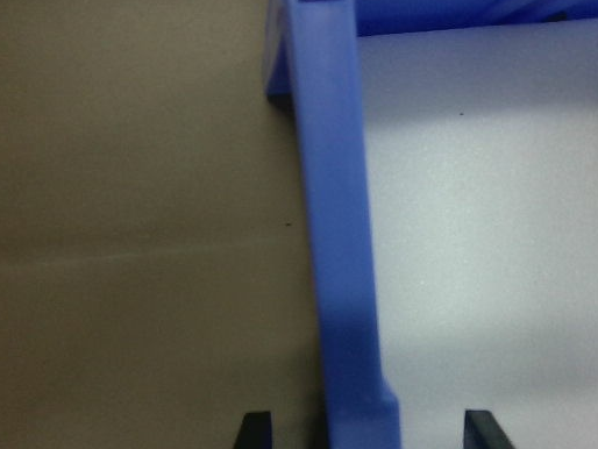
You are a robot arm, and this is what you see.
Find the distance between pixel (263, 375) and the camera.
[A] 36.6 cm
[B] 23.1 cm
[B]

What's the range from the camera to pixel (582, 278)?
[A] 182.1 cm
[B] 22.8 cm
[C] 45.5 cm
[D] 91.0 cm
[B]

Work out how far pixel (582, 278) is from pixel (7, 292).
[A] 11.0 cm
[B] 23.9 cm
[B]

Checking: how far is pixel (212, 330) from my camera right now?
[A] 72.9 cm
[B] 40.7 cm
[C] 130.7 cm
[D] 22.7 cm
[D]

